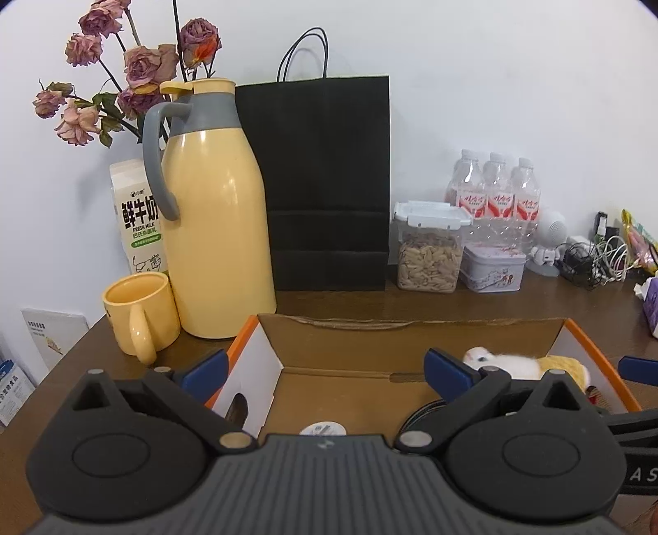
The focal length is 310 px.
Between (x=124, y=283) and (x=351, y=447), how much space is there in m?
0.416

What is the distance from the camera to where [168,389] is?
7.8 cm

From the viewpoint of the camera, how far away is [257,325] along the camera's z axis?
0.928 ft

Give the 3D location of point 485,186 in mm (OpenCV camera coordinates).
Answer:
(296, -165, 502)

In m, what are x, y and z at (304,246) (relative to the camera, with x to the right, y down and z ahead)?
(-0.034, -0.044, 0.475)

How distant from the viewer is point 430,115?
482 mm

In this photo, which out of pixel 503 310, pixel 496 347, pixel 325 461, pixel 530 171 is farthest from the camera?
pixel 530 171

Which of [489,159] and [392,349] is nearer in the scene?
[392,349]

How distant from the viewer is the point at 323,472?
0.050 metres

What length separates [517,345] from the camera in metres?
0.272

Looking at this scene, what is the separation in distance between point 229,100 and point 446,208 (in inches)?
14.49

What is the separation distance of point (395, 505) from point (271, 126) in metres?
0.466

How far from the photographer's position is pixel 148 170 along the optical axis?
0.835ft

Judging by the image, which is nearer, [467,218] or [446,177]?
[467,218]

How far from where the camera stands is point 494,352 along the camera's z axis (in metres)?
0.277

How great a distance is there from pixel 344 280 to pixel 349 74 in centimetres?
36.5

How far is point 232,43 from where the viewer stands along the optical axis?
0.433 m

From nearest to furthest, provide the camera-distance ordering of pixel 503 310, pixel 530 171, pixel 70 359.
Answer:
1. pixel 70 359
2. pixel 503 310
3. pixel 530 171

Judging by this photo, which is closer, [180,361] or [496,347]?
[496,347]

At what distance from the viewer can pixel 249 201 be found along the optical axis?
1.123 feet

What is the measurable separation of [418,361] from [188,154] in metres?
0.325

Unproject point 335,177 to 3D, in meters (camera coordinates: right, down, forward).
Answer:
(0.013, -0.142, 0.432)

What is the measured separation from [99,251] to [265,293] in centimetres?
53.9
